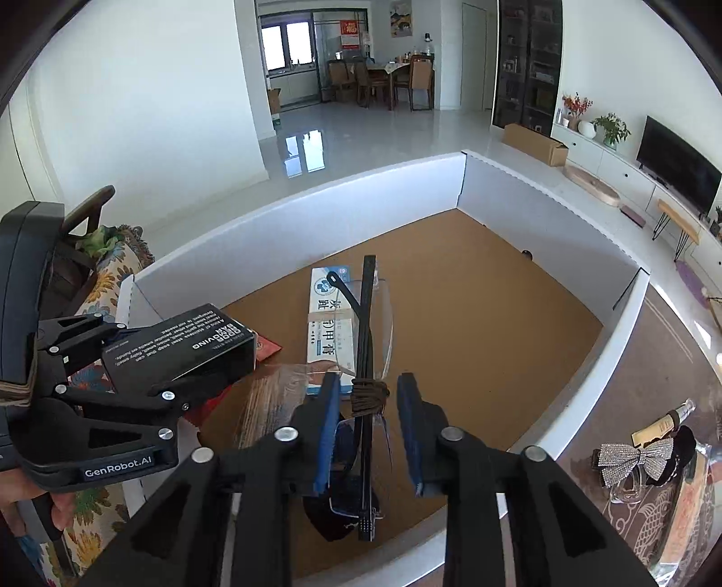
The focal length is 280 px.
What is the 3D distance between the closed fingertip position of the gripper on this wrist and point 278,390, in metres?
0.106

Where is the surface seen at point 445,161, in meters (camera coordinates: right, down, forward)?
(0.110, -0.203, 0.330)

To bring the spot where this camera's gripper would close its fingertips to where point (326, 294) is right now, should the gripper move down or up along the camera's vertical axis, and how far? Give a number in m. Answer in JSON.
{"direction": "up", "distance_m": 0.053}

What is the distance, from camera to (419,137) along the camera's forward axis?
91.56 inches

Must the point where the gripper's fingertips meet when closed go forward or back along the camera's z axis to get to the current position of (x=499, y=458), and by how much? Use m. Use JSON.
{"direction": "back", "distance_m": 0.061}

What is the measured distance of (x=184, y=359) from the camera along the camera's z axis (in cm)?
13.9

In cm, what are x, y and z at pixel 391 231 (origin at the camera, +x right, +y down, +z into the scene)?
(3.7, -10.8, 36.9)

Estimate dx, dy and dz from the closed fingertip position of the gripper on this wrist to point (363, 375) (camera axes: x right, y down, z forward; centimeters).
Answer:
(-0.2, -0.4, 0.6)

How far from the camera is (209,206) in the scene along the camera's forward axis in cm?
160.1

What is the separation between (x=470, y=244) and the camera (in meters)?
0.348

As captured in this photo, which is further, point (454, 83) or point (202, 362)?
point (454, 83)

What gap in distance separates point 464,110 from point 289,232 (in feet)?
14.997

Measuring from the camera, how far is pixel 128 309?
0.181 m

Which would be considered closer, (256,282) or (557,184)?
(256,282)

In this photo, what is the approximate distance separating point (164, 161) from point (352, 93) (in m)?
3.910

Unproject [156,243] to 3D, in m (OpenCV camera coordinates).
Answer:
(-1.341, -0.436, 1.388)

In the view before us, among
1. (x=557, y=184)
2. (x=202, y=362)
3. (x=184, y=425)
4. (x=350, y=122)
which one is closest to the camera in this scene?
(x=202, y=362)

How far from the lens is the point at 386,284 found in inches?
12.07

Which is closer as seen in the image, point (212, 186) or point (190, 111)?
point (190, 111)

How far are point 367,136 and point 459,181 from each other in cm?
251.9

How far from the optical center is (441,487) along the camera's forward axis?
0.063 m

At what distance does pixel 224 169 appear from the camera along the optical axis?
1.506 meters

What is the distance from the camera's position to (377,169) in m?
0.297

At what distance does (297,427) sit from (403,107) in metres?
4.616

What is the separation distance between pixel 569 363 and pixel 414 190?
282 mm

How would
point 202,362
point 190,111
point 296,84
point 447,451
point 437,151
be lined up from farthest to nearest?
point 296,84 > point 437,151 > point 190,111 > point 202,362 > point 447,451

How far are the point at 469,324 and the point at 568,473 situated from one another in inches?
7.21
